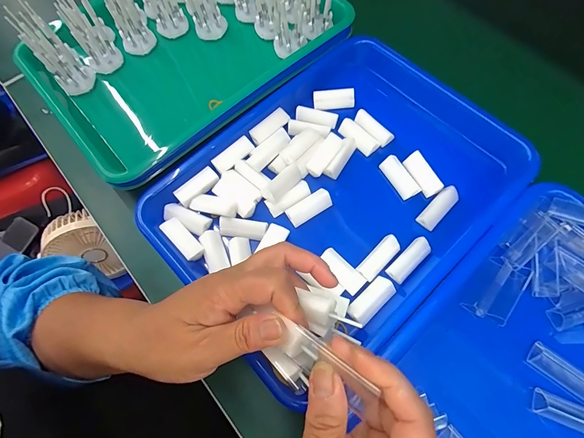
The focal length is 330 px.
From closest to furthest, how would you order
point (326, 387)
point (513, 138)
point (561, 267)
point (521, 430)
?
point (326, 387) → point (521, 430) → point (561, 267) → point (513, 138)

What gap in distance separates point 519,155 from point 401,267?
0.544ft

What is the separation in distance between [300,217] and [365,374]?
0.184m

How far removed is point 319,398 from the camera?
0.531 ft

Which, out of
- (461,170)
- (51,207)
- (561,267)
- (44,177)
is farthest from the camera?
(44,177)

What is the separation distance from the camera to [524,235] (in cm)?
29.6

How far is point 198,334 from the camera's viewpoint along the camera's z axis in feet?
0.620

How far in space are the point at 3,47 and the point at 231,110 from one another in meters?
0.351

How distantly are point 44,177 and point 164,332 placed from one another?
802mm

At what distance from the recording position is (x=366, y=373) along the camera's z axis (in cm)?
16.0

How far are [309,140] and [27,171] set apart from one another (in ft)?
2.462

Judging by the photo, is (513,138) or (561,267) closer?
(561,267)

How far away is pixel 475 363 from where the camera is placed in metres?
0.284

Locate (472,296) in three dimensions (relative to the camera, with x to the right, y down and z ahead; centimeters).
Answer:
(16.1, 6.9, 29.3)

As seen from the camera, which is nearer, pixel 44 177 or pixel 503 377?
pixel 503 377

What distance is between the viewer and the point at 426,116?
382mm

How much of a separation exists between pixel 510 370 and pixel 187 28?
1.657 feet

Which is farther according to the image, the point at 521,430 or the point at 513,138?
the point at 513,138

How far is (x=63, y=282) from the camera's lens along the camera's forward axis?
0.954ft

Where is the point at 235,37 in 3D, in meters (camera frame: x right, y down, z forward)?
(-0.071, -0.230, 0.418)

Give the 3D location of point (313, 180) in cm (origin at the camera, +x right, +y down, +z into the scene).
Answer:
(2.3, -4.1, 34.6)

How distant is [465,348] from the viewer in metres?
0.287

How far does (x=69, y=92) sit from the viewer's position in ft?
1.252
